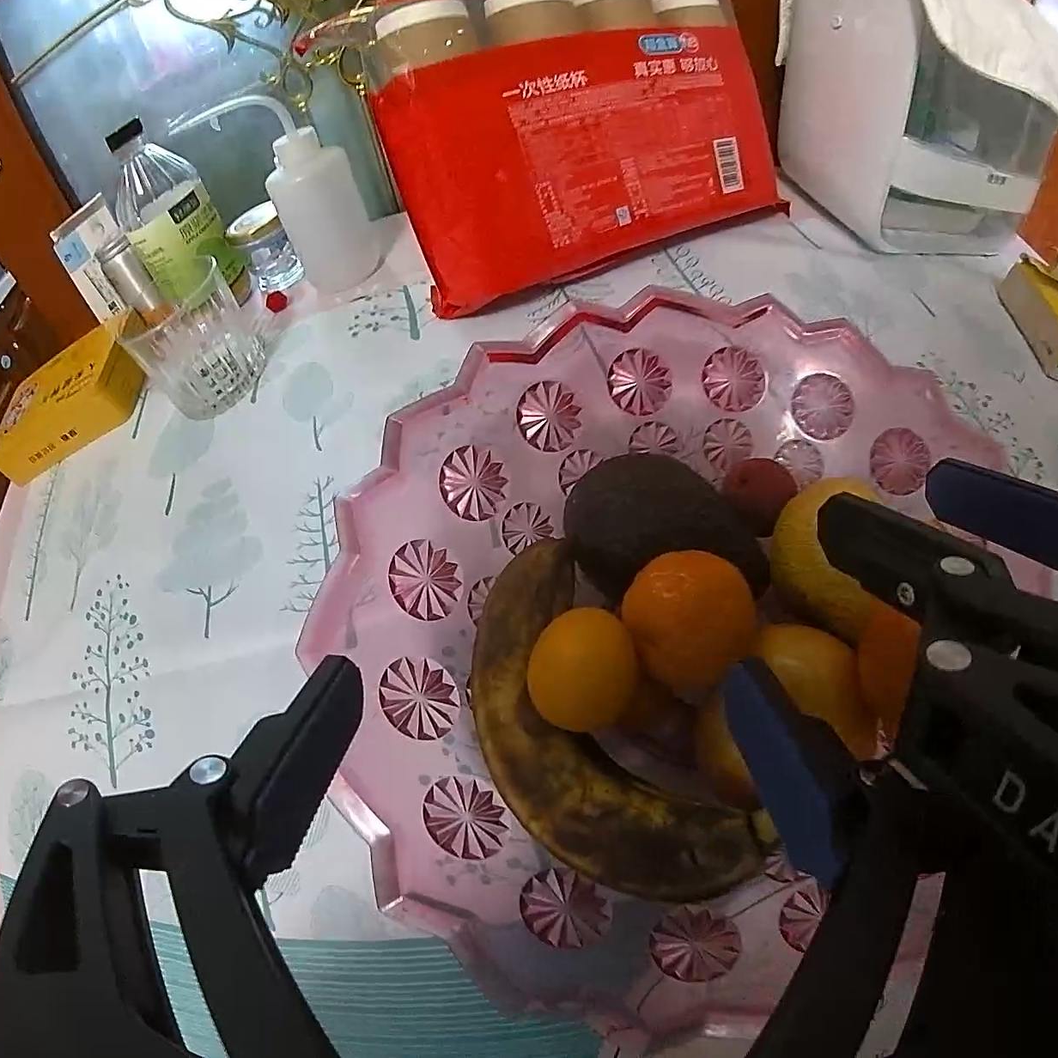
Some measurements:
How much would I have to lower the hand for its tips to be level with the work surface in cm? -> 8.0 centimeters.
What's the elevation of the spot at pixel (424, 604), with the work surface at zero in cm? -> 4.2 centimeters.
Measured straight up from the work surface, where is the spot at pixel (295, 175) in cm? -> 10.1 centimeters.
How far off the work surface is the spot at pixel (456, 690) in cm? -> 3.4 centimeters.
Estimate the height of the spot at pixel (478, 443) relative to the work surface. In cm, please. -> 4.9 centimeters.
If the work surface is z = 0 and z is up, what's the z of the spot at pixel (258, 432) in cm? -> 0.0 centimeters.
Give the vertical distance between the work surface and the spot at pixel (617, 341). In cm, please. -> 5.7 centimeters.
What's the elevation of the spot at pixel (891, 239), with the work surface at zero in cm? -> 1.6 centimeters.
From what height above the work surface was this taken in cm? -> 21.1 centimeters.
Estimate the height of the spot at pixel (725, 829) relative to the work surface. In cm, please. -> 6.1 centimeters.
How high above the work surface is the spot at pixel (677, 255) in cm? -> 0.0 centimeters.
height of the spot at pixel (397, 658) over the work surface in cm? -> 4.9 centimeters.
